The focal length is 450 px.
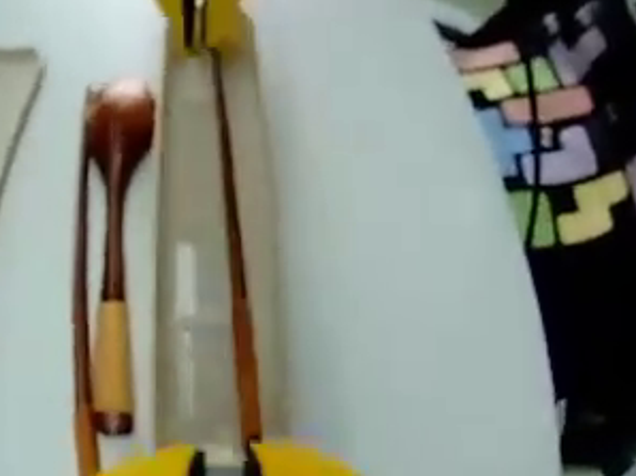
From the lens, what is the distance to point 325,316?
0.195 m

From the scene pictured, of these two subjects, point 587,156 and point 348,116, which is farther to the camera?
point 587,156

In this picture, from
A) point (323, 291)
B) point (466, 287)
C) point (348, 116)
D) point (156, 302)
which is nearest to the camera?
point (156, 302)

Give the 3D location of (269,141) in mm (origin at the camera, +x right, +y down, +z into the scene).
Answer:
(-24, -50, 229)

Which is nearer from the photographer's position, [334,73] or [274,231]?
[274,231]

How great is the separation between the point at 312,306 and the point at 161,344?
0.221 ft

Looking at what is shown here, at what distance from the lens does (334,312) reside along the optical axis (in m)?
0.197

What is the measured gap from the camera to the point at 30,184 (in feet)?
0.605

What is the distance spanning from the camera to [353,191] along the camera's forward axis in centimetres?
22.9

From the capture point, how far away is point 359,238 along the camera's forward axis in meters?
0.218

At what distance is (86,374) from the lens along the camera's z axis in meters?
0.154

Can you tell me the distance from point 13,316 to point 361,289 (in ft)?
0.515

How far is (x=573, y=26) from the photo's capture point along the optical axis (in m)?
0.294

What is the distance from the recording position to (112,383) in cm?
15.3

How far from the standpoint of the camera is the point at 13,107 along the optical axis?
0.200 m

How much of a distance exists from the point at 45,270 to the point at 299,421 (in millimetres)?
128

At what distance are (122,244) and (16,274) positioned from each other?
5.2 cm

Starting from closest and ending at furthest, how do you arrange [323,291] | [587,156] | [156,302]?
[156,302]
[323,291]
[587,156]

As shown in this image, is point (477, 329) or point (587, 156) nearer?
point (477, 329)

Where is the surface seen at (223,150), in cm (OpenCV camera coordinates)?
(-4.6, -4.4, 21.5)

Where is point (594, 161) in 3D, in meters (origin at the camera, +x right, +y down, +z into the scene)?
(0.203, -0.055, 0.276)

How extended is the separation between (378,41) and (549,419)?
0.261m

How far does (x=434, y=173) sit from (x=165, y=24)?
0.626 ft
